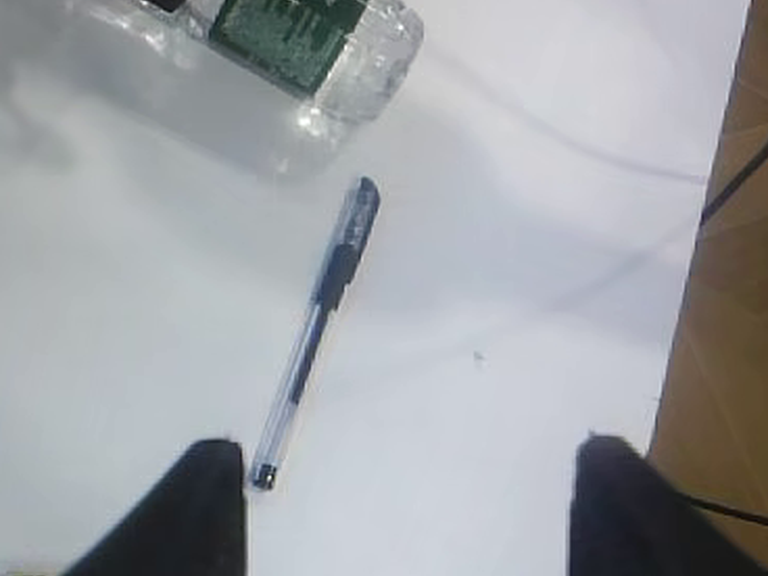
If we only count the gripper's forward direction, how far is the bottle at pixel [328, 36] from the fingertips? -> Approximately 35.6 centimeters.
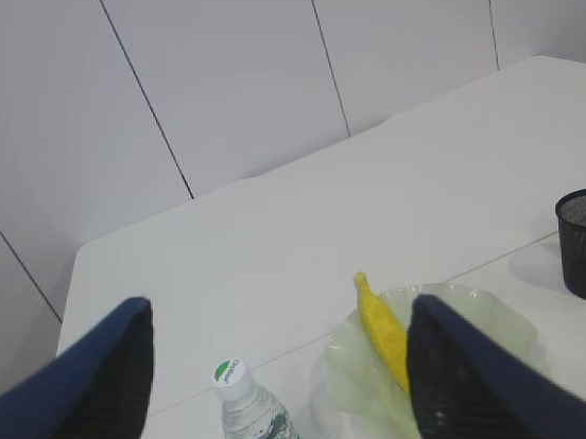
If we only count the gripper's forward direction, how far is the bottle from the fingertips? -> Approximately 23.4 centimeters.
